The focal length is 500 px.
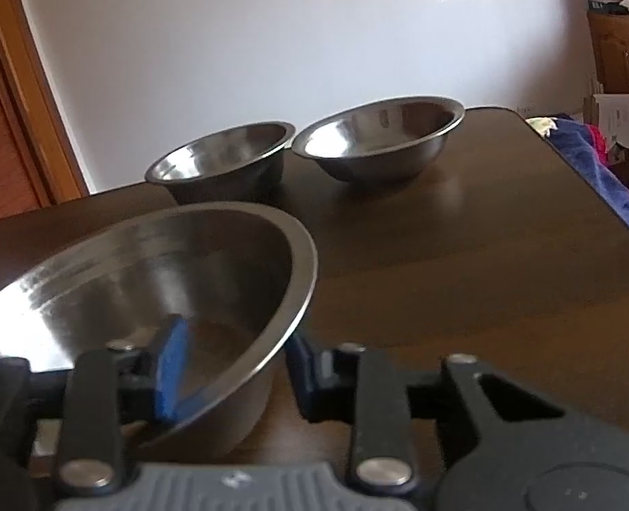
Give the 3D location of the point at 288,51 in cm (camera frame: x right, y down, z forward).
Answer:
(-8.8, -81.5, 191.6)

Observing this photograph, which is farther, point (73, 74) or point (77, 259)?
point (73, 74)

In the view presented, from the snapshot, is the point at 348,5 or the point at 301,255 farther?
the point at 348,5

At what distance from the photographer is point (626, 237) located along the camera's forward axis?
21.8 centimetres

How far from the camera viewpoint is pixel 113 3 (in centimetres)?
186.5

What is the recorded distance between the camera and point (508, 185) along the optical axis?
0.297 metres

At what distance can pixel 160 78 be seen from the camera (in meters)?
2.018

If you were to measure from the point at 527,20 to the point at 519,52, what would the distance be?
13.8cm

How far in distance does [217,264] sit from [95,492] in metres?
0.144

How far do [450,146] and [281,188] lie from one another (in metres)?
0.138

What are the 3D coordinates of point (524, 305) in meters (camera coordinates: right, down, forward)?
(0.091, 0.022, 0.203)

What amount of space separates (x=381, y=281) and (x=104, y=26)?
216.5 centimetres

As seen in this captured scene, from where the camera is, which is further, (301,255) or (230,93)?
(230,93)

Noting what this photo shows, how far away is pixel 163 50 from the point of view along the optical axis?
6.428 feet

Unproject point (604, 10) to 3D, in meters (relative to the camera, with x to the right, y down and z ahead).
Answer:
(1.161, -0.885, 1.542)

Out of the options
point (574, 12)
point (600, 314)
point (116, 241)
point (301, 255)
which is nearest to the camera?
point (301, 255)

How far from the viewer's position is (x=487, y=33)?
1.792 metres

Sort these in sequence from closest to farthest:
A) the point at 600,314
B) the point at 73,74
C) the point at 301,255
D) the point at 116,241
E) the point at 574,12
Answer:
1. the point at 301,255
2. the point at 600,314
3. the point at 116,241
4. the point at 574,12
5. the point at 73,74

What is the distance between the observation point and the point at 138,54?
197.3 centimetres

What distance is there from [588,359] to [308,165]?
0.304m

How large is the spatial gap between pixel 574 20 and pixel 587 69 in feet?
0.701

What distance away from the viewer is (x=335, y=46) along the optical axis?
6.202 ft

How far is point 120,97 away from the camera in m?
2.080
